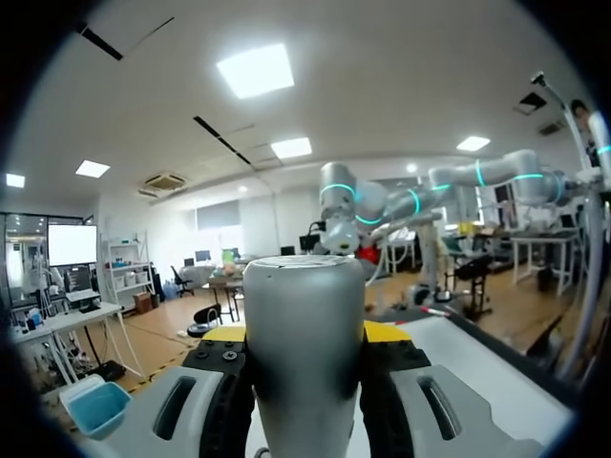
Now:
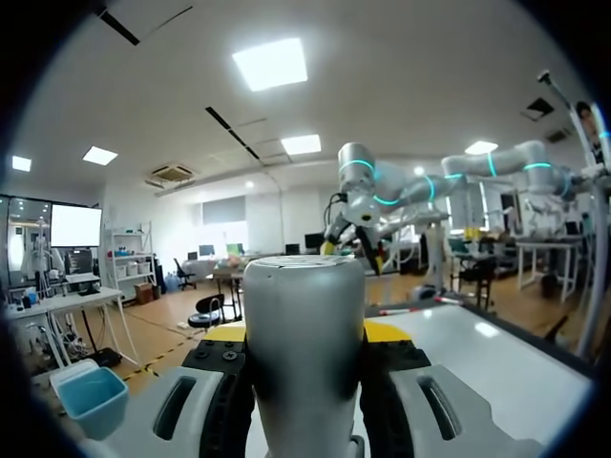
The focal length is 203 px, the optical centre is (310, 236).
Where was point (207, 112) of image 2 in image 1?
[195, 121]
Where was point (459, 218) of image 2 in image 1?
[453, 214]
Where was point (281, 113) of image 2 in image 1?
[269, 118]
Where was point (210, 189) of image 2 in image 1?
[203, 195]
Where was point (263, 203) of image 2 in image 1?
[256, 207]
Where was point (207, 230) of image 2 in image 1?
[202, 235]
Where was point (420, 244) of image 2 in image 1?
[413, 243]
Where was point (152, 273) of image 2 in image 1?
[150, 282]
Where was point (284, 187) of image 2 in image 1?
[276, 190]
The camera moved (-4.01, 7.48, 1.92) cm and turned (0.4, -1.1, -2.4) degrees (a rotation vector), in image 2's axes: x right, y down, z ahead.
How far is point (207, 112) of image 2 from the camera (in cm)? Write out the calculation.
Same point in image 1: (195, 121)
Lens distortion: too large to triangulate
Estimated depth ≈ 185.0 cm
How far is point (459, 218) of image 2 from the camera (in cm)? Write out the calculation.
Same point in image 1: (453, 214)
Lens distortion: too large to triangulate
Estimated depth ≈ 413.3 cm
